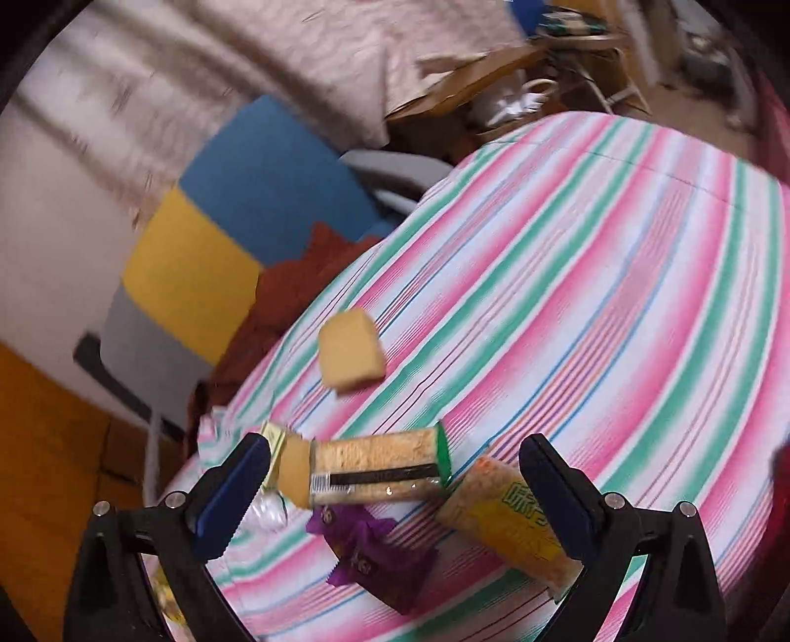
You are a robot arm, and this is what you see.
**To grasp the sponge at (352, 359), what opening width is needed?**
Approximately 6.0cm

